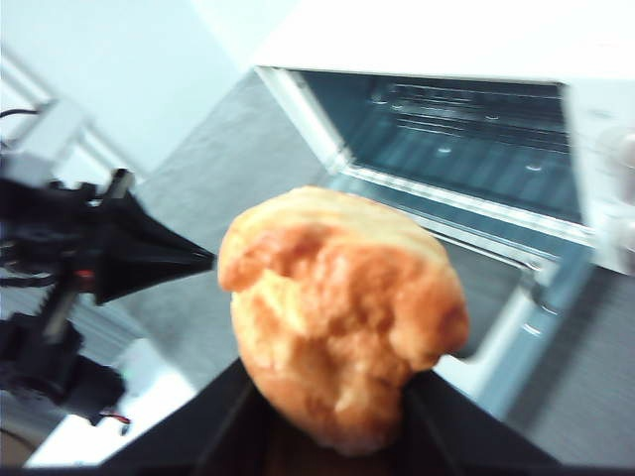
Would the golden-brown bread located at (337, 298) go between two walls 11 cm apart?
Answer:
yes
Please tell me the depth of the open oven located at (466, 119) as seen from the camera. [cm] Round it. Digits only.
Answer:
48
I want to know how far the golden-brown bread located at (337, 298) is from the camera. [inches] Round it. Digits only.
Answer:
3
